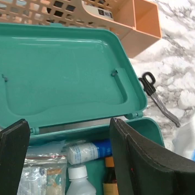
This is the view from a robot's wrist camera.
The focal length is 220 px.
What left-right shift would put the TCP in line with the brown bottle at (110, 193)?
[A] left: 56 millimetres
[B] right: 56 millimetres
B
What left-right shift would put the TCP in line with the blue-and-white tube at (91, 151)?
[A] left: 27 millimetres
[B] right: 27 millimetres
B
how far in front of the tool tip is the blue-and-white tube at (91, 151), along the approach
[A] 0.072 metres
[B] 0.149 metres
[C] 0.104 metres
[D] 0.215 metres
A
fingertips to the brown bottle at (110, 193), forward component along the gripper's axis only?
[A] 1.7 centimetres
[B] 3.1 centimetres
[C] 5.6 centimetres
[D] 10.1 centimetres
A
